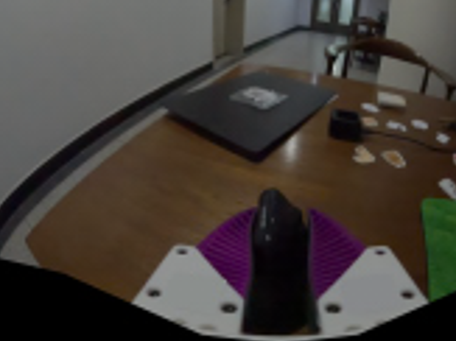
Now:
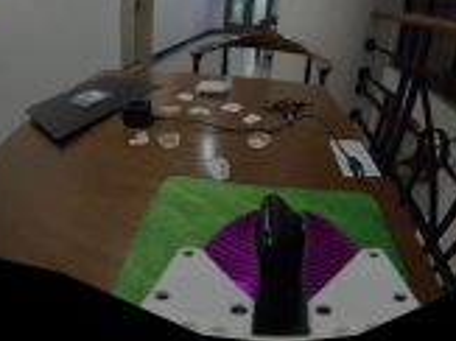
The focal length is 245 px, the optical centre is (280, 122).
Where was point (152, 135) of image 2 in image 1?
[374, 152]
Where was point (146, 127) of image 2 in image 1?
[359, 141]
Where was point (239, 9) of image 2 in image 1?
[325, 7]
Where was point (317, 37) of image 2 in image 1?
[430, 48]
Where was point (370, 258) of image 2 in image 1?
on the gripper
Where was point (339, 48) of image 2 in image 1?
[450, 61]
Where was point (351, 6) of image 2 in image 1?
out of view
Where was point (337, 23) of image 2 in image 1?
[448, 36]
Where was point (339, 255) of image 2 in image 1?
on the gripper
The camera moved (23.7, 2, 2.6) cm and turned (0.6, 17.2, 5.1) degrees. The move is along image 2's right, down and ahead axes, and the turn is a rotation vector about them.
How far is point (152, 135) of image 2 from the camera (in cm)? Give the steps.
Same point in image 1: (374, 152)
Lens distortion: too large to triangulate
Depth ≈ 35.2 cm
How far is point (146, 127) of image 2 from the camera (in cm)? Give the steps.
Same point in image 1: (359, 141)
Lens distortion: too large to triangulate
Depth ≈ 37.1 cm
